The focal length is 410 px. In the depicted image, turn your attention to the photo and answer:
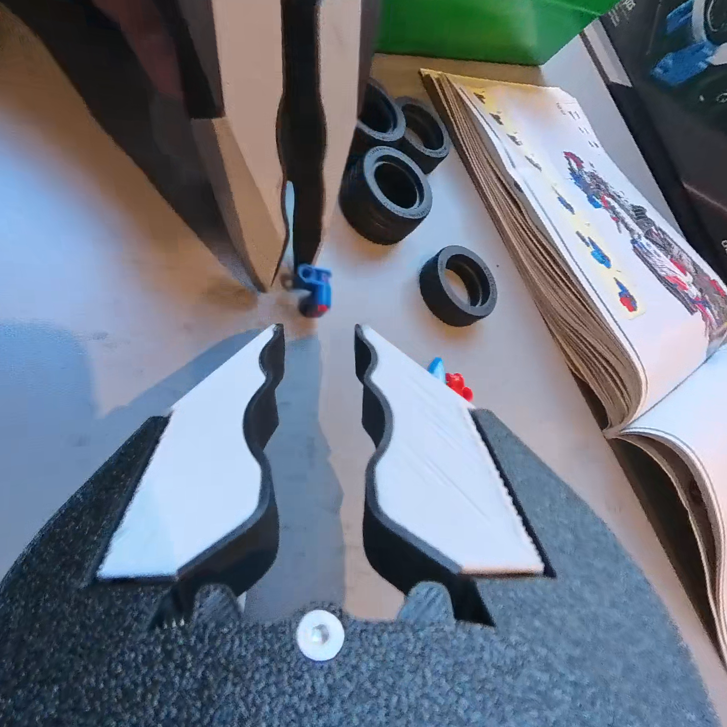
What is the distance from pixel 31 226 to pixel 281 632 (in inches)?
6.02

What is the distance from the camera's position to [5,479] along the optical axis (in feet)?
0.34

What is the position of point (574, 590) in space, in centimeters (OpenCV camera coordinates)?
(3.0, 3.4, 6.4)

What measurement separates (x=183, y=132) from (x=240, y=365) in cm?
9.8

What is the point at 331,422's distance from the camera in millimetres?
169

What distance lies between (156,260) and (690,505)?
0.31m

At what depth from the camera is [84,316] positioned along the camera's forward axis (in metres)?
0.13

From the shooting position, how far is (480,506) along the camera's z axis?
7.6cm

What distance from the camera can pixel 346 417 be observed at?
174 mm

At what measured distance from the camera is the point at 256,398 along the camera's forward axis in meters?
0.10

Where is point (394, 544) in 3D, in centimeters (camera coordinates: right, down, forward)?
(0.4, 3.1, 7.0)

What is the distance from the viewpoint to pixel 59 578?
56 millimetres

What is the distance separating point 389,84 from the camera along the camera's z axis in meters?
0.27

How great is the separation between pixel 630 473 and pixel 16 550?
31.0 cm

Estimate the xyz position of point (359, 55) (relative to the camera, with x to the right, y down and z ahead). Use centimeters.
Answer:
(-0.4, -11.1, 15.1)

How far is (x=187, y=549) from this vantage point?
2.44 inches
